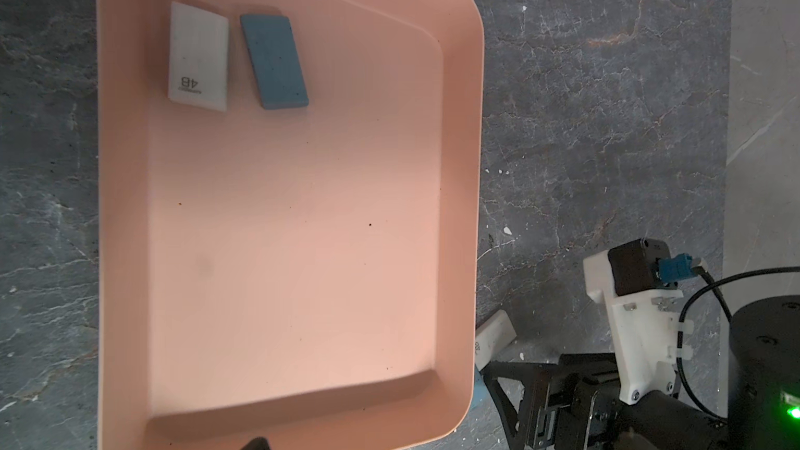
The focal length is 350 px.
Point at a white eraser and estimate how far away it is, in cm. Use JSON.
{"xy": [197, 57], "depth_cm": 17.9}
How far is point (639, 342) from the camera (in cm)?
20.7
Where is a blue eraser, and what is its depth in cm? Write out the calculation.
Position in the image: (274, 61)
Edge pixels: (252, 66), (298, 55)
Apparent size = sqrt((298 - 252)**2 + (66 - 55)**2) = 47 px
Physical size ~ 2.5 cm
Depth = focal length * physical size / apparent size = 350 * 2.5 / 47 = 18.6 cm
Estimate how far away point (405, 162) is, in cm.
24.1
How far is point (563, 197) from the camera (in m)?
0.326
